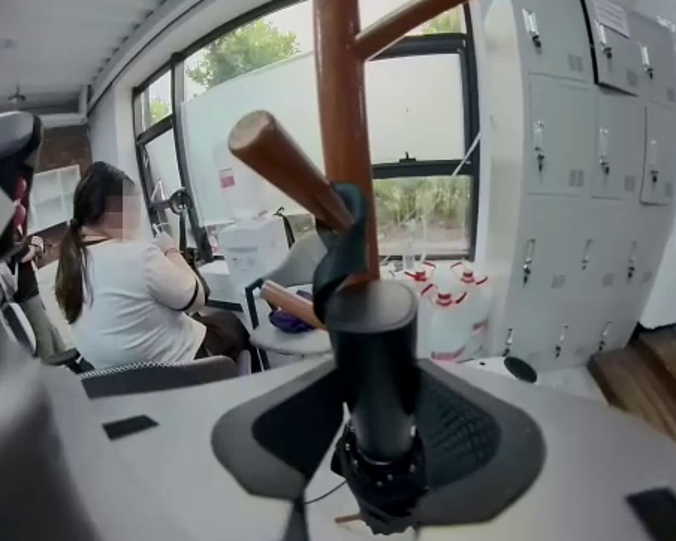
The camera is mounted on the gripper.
At what distance from the camera does the surface at (428, 337) appear?
1.093 meters
What's the depth of the surface at (225, 280) in this frame?
2.031 meters
How far off is the surface at (429, 350) from whoever took this picture?
1.123 meters
